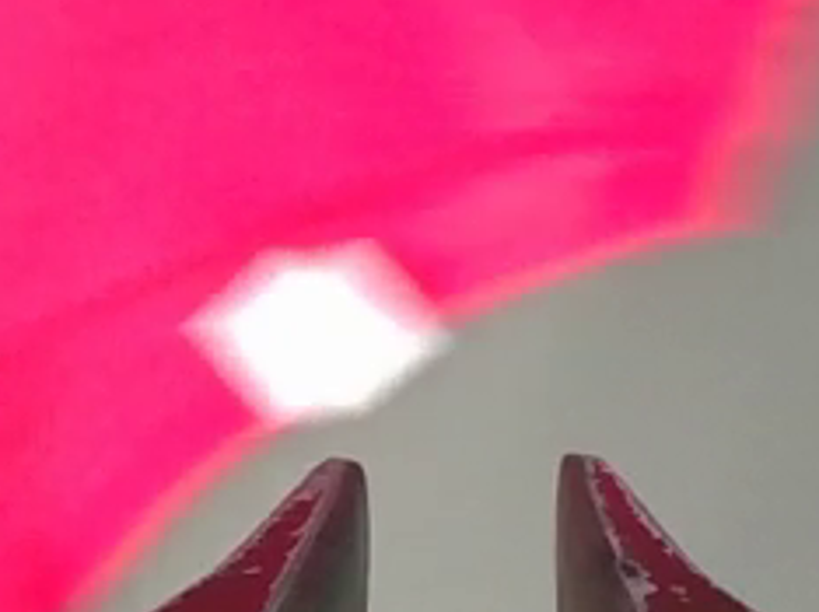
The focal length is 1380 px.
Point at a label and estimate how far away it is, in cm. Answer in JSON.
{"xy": [313, 330], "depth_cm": 29.1}
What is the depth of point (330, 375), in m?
0.29
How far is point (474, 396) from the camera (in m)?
0.30
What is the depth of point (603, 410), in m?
0.30
